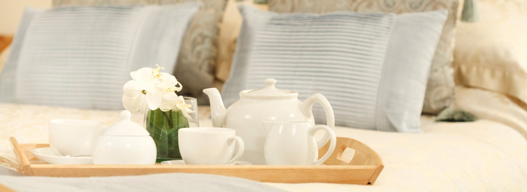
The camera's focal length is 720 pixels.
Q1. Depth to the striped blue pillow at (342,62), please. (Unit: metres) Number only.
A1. 1.505

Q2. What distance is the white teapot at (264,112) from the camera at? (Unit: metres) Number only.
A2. 1.032

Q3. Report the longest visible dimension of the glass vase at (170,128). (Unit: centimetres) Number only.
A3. 10.4

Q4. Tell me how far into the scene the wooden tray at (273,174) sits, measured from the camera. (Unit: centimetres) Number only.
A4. 92.1

